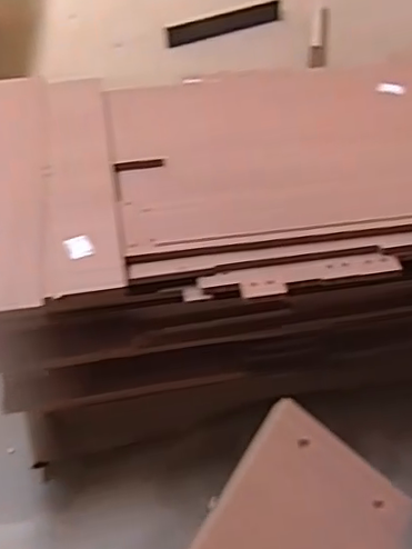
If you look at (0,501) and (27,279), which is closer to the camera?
(27,279)

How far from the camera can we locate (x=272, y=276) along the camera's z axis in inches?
51.87

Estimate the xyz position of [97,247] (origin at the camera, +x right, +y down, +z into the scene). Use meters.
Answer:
(-0.218, -0.049, 1.310)

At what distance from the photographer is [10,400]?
1.403 m

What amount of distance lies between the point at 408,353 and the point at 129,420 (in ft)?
2.393

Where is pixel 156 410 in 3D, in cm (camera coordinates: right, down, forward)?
(-12.7, 34.2, 158.6)

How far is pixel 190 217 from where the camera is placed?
1.436 meters

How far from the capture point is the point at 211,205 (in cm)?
148.9

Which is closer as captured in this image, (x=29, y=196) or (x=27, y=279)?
(x=27, y=279)

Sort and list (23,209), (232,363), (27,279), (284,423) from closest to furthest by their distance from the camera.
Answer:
(284,423)
(27,279)
(23,209)
(232,363)

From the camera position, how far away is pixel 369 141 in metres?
1.653

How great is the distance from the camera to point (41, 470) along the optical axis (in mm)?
1542

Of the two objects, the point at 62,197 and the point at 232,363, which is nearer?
the point at 62,197

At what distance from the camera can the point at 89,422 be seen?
1.567 metres

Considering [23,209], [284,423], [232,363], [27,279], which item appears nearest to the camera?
[284,423]

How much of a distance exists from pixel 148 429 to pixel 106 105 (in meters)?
0.844

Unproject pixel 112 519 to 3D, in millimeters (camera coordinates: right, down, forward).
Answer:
(-227, 588, 1468)

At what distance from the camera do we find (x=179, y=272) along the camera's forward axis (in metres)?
1.309

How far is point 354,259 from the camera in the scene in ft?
4.456

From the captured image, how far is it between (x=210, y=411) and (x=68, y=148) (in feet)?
2.340

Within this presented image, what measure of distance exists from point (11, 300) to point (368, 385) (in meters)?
0.954

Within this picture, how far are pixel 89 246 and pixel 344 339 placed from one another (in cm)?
71.2

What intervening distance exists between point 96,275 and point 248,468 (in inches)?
29.51
